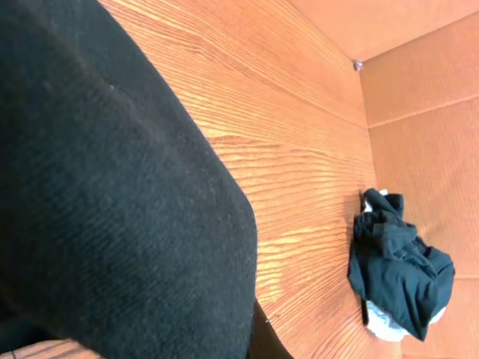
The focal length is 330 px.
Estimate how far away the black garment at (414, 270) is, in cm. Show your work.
Actual size ≈ 20.9 cm
Edges: (354, 227), (449, 296)
Size in pixels = √((449 − 354)² + (296 − 227)²) = 117 px
Depth = focal length × actual size ÷ size in pixels = 330 × 20.9 ÷ 117 = 58.9 cm
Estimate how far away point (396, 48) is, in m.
0.783
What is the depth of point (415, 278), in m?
0.564
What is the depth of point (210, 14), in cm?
36.7
